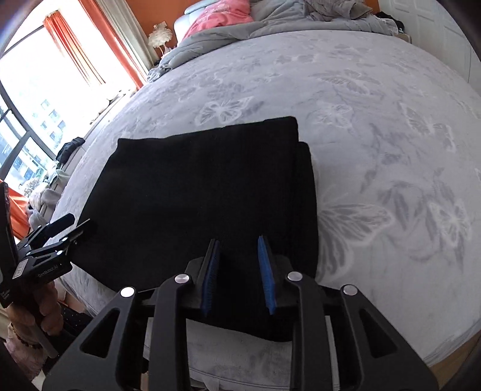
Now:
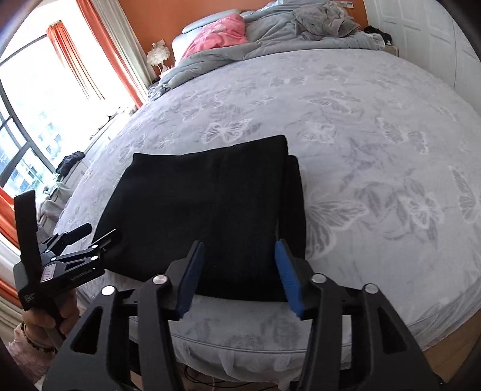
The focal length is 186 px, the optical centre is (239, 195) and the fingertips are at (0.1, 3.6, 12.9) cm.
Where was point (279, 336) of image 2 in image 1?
[270, 371]
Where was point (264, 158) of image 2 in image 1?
[269, 142]
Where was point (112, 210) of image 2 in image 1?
[93, 202]
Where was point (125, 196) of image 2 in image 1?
[108, 187]
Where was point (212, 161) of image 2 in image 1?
[204, 145]
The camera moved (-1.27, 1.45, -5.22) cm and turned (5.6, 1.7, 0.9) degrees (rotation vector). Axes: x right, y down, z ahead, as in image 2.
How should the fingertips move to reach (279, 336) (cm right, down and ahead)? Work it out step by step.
Match in image 1: (270, 371)
Lens distortion: too large to triangulate
Depth by eye ≈ 13.1 cm
Right of the camera ≈ 3.7 cm
Down from the camera ≈ 12.9 cm
Offset = (right, down, depth) − fingertips = (3.7, 12.9, 13.1) − (0.1, 3.6, 12.9) = (3.6, 9.3, 0.2) cm
If I closed now, would that point be between the fingertips? no
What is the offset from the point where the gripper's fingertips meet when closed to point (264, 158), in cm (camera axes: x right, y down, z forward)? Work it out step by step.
Match in image 1: (269, 142)
Lens distortion: small
Without the rotation = (269, 142) rotated by (-5.6, -1.7, -0.9) degrees = (262, 161)
Parallax in y = 161 − 158 = 3 px, too small to triangulate
Depth by eye ≈ 19.8 cm
Right of the camera ≈ 2.8 cm
Down from the camera ≈ -4.0 cm
Offset = (right, down, depth) − fingertips = (2.8, -4.0, 19.8) − (0.1, 3.6, 12.9) = (2.7, -7.6, 6.9) cm
If I closed now, would that point be between the fingertips? no
